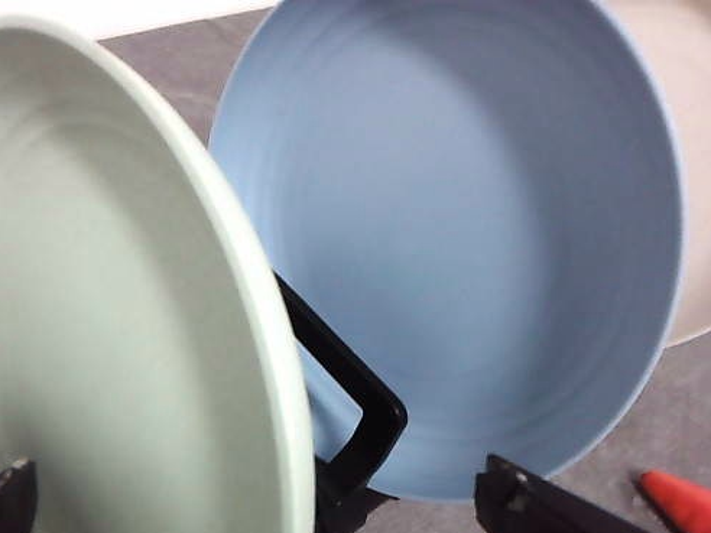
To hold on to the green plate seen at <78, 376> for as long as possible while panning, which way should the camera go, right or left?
left
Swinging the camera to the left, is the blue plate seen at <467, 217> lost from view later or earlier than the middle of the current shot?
earlier
